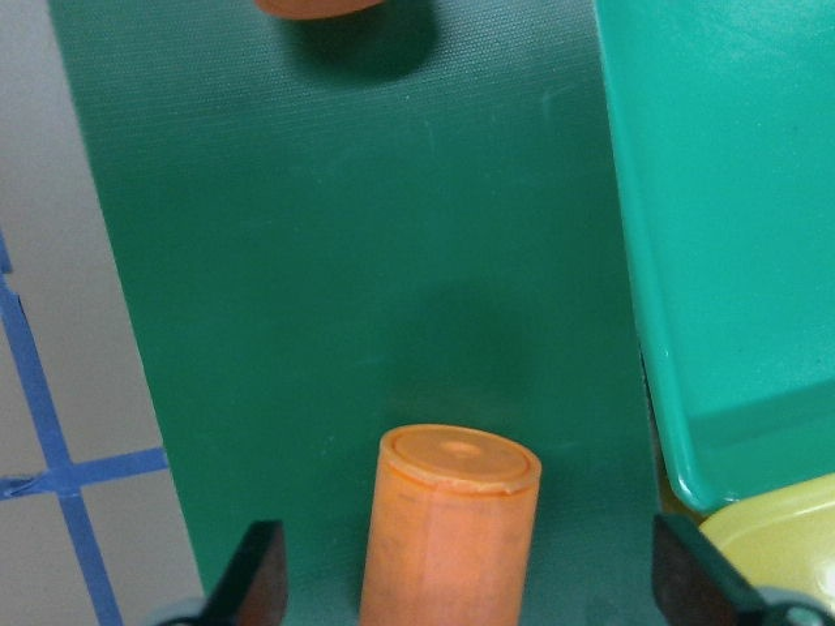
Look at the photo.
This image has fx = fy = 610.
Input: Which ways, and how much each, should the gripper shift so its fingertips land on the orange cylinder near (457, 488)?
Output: Left by 0.002 m, up by 0.015 m, back by 0.007 m.
